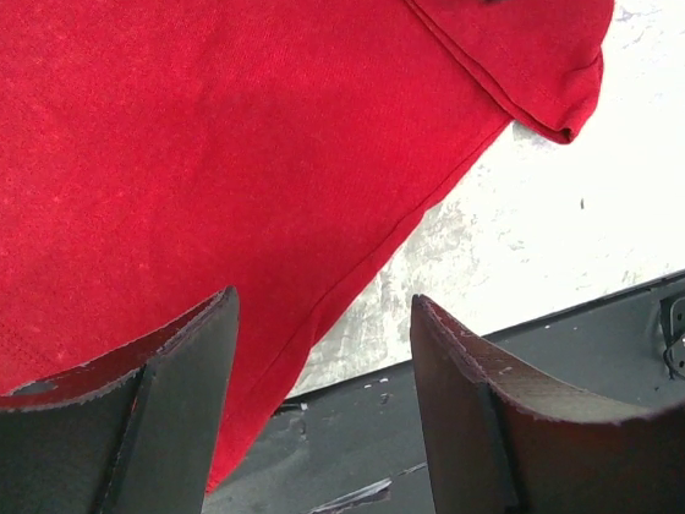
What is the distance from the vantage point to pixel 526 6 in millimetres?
299

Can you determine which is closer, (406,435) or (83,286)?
(83,286)

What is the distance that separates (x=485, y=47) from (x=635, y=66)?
143 mm

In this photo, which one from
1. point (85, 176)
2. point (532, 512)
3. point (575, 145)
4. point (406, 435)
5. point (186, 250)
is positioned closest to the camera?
point (532, 512)

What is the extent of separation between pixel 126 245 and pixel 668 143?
39.6 centimetres

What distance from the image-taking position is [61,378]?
0.268 feet

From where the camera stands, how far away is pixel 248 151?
0.806ft

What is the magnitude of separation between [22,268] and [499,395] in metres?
0.219

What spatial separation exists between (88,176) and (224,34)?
0.095m

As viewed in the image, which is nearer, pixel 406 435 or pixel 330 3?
pixel 330 3

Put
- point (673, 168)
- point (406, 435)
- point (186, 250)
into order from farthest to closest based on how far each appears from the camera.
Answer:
point (673, 168) > point (406, 435) > point (186, 250)

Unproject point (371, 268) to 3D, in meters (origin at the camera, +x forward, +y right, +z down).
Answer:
(0.279, 0.017, 0.007)

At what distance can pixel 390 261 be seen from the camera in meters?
0.289

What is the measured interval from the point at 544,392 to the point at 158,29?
230 mm

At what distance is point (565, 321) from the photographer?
346mm

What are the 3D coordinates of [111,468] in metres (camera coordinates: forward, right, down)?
(0.072, -0.035, 0.032)

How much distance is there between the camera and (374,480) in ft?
0.967

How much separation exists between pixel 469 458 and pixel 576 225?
30.4 centimetres

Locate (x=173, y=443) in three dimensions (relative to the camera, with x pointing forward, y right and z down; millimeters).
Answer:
(96, -34, 37)

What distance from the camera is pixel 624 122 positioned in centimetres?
35.1

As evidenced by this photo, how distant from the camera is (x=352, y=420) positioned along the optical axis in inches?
11.34

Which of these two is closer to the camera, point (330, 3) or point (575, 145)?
point (330, 3)

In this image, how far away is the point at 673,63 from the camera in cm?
36.4
